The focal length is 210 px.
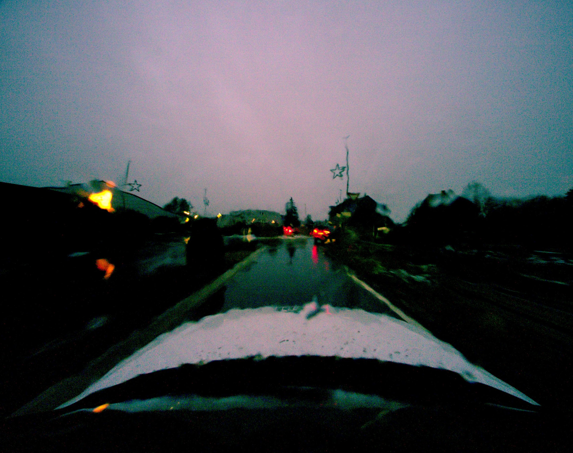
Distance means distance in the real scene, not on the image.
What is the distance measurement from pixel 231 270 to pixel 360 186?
35.8 ft

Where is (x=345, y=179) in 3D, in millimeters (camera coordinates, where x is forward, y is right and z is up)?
(14712, 3800, 3132)

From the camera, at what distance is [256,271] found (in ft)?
23.9

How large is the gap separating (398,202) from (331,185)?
1828 centimetres

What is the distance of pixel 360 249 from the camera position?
12.1 metres

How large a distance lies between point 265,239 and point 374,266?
57.7 feet

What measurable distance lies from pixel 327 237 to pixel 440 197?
151ft

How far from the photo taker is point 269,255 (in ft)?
81.2

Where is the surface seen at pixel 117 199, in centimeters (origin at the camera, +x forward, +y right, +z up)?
(3405, -2752, 406)

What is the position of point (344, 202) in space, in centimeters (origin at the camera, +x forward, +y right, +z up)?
(1488, 378, 155)

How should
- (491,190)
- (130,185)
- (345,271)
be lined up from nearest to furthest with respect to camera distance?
(345,271), (491,190), (130,185)

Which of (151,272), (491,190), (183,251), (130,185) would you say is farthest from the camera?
(130,185)

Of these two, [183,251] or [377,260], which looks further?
[377,260]

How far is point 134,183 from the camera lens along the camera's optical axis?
76.9 feet

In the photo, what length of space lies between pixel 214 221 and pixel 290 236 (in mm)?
18319

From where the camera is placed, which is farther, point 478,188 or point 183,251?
point 478,188

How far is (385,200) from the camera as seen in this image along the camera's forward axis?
29606mm

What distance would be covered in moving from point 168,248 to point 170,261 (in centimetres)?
3526

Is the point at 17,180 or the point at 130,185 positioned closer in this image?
the point at 17,180

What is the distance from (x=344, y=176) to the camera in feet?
48.1

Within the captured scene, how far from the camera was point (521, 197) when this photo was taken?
38.1 meters

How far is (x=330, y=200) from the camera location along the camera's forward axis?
15235 mm

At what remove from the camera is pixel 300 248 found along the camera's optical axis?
30.5 metres
